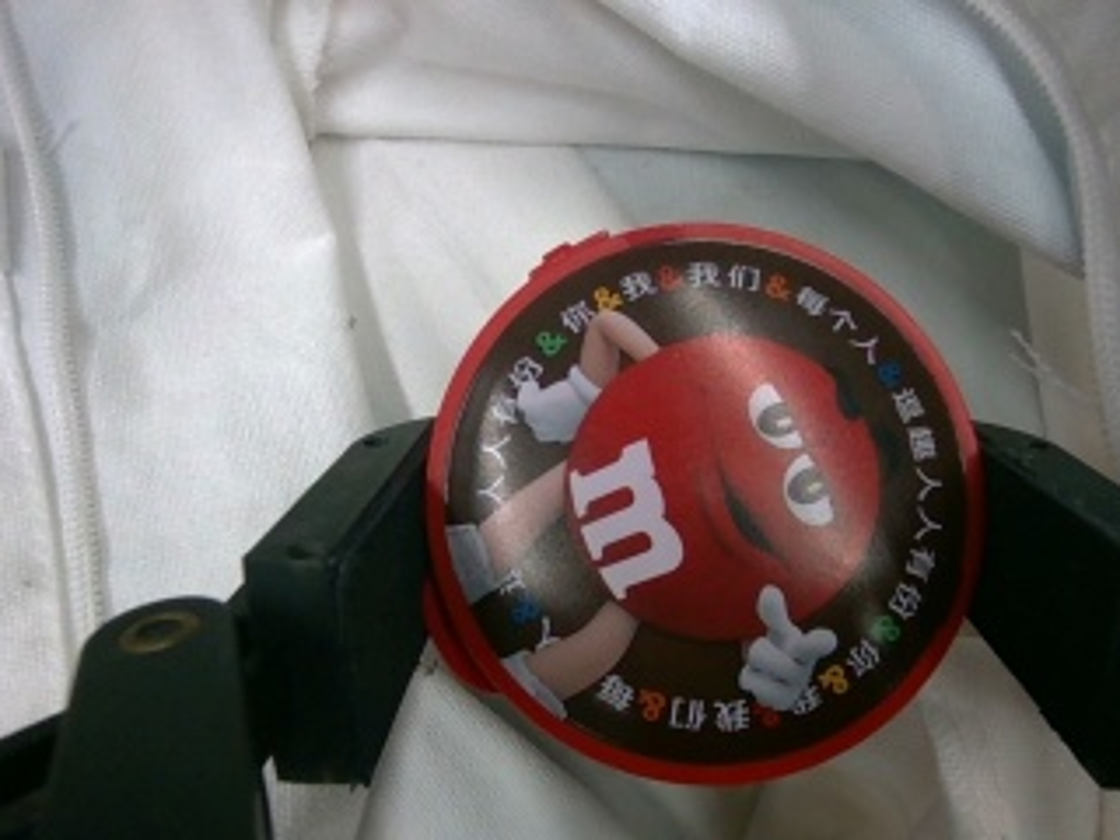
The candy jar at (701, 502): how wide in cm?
5.5
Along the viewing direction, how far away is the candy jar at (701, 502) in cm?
8.3
